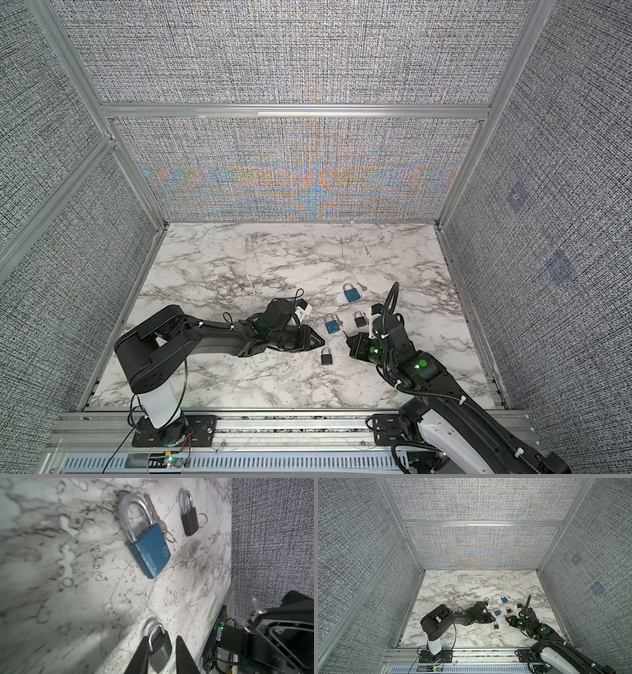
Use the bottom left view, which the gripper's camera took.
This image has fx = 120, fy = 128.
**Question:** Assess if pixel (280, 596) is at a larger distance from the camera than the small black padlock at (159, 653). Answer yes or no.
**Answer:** Yes.

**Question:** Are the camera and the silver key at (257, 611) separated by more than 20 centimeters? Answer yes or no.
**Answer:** No.

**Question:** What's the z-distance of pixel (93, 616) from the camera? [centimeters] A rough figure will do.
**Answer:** 8 centimeters.

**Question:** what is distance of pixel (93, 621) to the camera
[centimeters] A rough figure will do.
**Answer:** 8 centimeters.

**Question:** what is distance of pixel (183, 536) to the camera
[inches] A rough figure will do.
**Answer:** 7 inches.

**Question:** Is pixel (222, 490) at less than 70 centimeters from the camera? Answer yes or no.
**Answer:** Yes.

